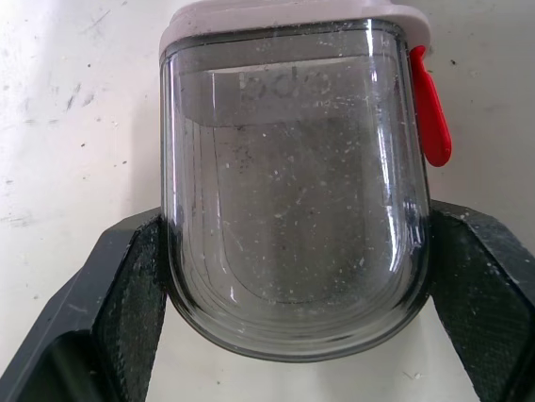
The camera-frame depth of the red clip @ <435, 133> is 9.1 centimeters.
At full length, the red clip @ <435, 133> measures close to 3.2 centimeters.
